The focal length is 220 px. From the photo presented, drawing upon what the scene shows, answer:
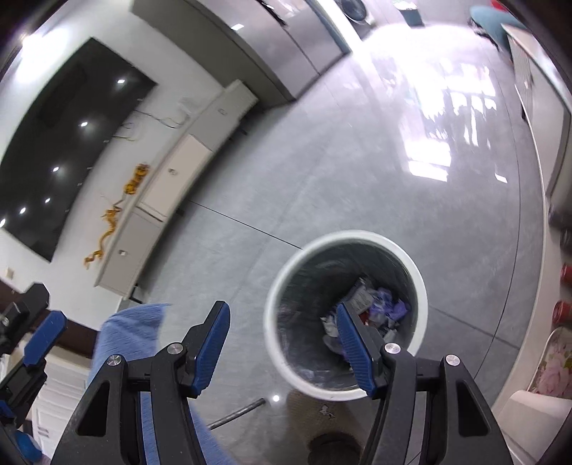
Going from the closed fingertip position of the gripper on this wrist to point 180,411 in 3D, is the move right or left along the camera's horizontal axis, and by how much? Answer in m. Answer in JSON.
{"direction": "left", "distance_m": 0.032}

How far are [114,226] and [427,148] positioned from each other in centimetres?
186.2

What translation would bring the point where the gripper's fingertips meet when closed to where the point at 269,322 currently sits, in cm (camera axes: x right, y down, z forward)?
(-2.4, 8.8, 23.3)

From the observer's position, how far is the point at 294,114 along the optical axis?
1.274 m

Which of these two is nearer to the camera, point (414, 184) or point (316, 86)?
point (414, 184)

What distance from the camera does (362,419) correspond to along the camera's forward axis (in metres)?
0.389

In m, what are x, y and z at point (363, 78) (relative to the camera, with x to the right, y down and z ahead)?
(0.536, -1.143, 1.060)

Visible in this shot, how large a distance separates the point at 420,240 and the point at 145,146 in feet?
5.821

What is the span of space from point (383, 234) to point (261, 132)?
1.209 meters

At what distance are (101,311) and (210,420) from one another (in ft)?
5.013

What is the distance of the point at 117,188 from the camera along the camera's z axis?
49.02 inches

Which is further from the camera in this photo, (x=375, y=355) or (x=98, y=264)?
(x=98, y=264)

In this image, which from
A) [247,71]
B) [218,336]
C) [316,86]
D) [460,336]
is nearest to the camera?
[218,336]

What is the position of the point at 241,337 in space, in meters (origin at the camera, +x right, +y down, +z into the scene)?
(-0.146, 0.311, 0.725)

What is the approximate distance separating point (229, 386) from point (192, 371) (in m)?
0.750

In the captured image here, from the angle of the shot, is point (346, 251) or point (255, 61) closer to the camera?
point (346, 251)

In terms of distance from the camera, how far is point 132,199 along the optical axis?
1237 mm

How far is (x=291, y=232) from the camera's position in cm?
81.0

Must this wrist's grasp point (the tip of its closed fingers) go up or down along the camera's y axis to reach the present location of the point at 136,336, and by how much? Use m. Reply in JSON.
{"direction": "down", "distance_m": 0.117}

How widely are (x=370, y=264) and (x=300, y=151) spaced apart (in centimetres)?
83.2

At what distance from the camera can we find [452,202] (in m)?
0.490

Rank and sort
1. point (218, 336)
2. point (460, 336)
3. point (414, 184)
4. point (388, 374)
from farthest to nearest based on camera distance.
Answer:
point (414, 184) → point (460, 336) → point (218, 336) → point (388, 374)

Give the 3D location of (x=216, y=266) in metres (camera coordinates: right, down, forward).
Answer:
(-0.310, 0.080, 0.994)

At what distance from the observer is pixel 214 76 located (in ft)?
4.451

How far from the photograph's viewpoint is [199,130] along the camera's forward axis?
128.9 cm

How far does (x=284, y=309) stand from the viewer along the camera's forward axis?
388 millimetres

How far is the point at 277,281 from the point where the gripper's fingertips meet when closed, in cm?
25.7
